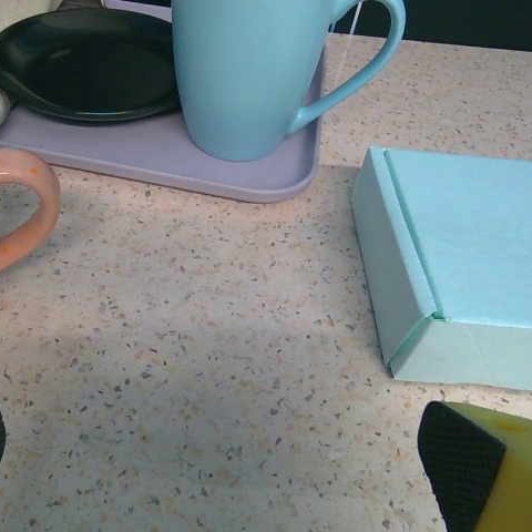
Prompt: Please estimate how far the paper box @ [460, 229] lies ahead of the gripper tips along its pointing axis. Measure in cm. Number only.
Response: 10.1

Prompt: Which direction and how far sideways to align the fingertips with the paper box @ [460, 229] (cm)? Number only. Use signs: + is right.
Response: 10.4

